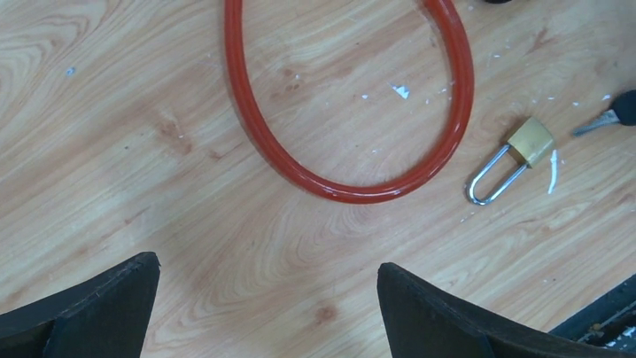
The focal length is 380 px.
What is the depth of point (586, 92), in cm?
29.3
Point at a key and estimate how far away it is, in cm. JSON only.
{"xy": [619, 105], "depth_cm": 29.2}
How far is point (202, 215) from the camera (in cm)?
27.2
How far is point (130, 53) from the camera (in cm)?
25.9
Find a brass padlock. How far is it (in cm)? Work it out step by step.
Pixel: (528, 145)
Edge pixels: (473, 202), (546, 129)
Span in the image = sqrt((546 - 473)**2 + (202 - 129)**2) = 103 px
Real span ~ 7.3 cm
Depth = focal length * real span / span in the image = 380 * 7.3 / 103 = 26.9 cm
